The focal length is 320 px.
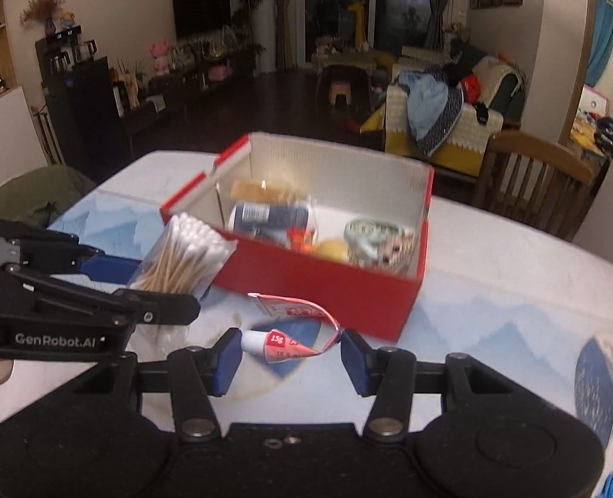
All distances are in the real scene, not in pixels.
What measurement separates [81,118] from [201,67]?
5.560 feet

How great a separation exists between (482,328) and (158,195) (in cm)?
55.0

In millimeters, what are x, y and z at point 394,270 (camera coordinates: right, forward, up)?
(108, 381, -26)

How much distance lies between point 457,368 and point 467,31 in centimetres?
433.6

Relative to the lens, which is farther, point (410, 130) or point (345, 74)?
point (345, 74)

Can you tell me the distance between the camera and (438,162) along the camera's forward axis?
1.73m

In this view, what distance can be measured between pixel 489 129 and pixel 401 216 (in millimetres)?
1492

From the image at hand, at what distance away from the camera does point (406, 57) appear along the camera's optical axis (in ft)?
11.69

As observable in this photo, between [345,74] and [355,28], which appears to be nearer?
[345,74]

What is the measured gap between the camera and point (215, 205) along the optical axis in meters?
0.41

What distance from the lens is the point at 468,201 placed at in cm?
173.1

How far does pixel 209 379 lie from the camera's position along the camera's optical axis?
0.09 m

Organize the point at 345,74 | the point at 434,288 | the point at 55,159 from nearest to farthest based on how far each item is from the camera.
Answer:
the point at 434,288 < the point at 55,159 < the point at 345,74

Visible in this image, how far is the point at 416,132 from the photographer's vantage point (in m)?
1.55

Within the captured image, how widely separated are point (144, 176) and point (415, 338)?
0.57m

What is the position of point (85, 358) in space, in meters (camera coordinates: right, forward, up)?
(-0.080, 0.090, -0.039)

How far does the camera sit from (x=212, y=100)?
3.14 m

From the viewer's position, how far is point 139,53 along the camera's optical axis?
2.28m

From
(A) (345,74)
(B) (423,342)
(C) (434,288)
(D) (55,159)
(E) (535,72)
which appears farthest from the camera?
(A) (345,74)

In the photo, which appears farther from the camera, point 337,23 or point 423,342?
point 337,23

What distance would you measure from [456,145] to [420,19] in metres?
3.10

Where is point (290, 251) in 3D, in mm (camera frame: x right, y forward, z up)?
(-14, 279, -2)

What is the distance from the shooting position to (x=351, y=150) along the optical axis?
1.366 feet
